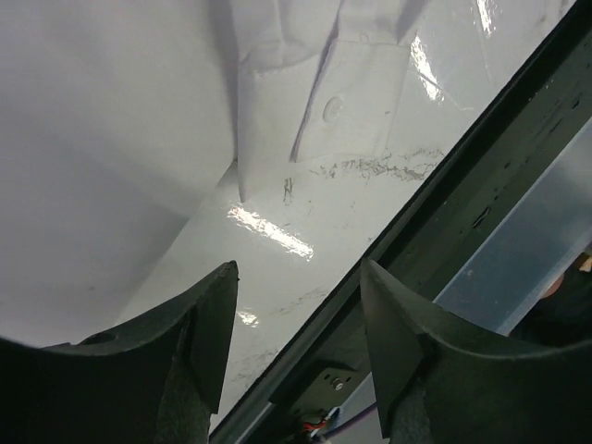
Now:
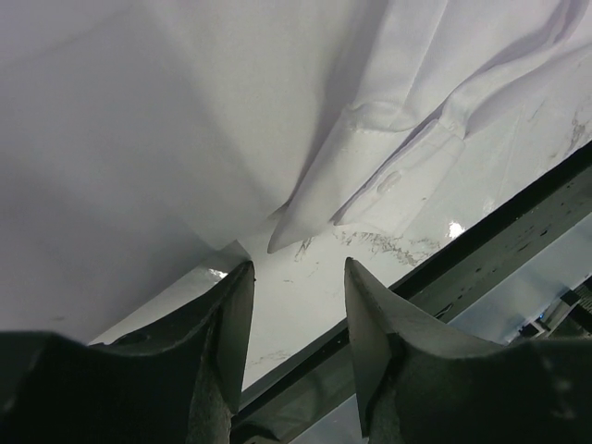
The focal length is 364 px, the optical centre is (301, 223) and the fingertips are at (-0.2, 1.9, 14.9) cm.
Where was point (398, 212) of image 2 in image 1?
[365, 133]
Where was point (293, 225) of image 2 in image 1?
[251, 174]
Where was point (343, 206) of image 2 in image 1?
[295, 144]
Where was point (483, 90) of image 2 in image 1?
out of view
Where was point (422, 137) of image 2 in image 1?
[330, 59]
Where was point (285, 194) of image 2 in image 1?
[228, 152]
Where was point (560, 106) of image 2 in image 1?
out of view
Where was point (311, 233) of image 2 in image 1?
[279, 175]
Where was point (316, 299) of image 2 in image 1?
[328, 234]
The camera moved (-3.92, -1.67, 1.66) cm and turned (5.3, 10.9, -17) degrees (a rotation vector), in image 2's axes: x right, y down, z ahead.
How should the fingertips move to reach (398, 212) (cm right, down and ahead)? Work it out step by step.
Same point in image 1: (365, 133)
Lens distortion: small
With the camera's turn undone = (365, 133) rotated by (-5.3, -10.9, 17) degrees = (313, 181)
Parallax in x = 313 − 398 = -85 px
Pixels from centre = 313 − 301 = 12 px
Depth = (focal length × move right − pixels from centre × move ahead) ÷ parallax = (364 × (-3.92) − 12 × 1.66) ÷ (-85) = (-1426.88 − 19.92) ÷ (-85) = -1446.8 ÷ (-85) = 17.0 cm
Right of the camera = (x − centre x) × depth ÷ focal length = (398 − 301) × 17.0 ÷ 364 = 4.5 cm
Down from the camera = (y − centre y) × depth ÷ focal length = (212 − 223) × 17.0 ÷ 364 = -0.5 cm
Offset = (right, down, depth) − fingertips = (4.5, -0.5, 17.0) − (-0.2, 1.9, 14.9) = (4.7, -2.4, 2.1) cm
Is that point where the fingertips would close? no
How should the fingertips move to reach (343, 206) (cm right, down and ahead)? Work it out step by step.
Same point in image 1: (295, 144)
Lens distortion: small
With the camera's turn undone = (295, 144) rotated by (-5.3, -10.9, 17) degrees = (245, 169)
Parallax in x = 245 − 343 = -98 px
Pixels from centre = 245 − 301 = -56 px
Depth = (focal length × move right − pixels from centre × move ahead) ÷ parallax = (364 × (-3.92) − (-56) × 1.66) ÷ (-98) = (-1426.88 − (-92.96)) ÷ (-98) = -1333.92 ÷ (-98) = 13.6 cm
Right of the camera = (x − centre x) × depth ÷ focal length = (343 − 301) × 13.6 ÷ 364 = 1.6 cm
Down from the camera = (y − centre y) × depth ÷ focal length = (206 − 223) × 13.6 ÷ 364 = -0.6 cm
Offset = (right, down, depth) − fingertips = (1.6, -0.6, 13.6) − (-0.2, 1.9, 14.9) = (1.8, -2.5, -1.3) cm
Is that point where the fingertips would close? no
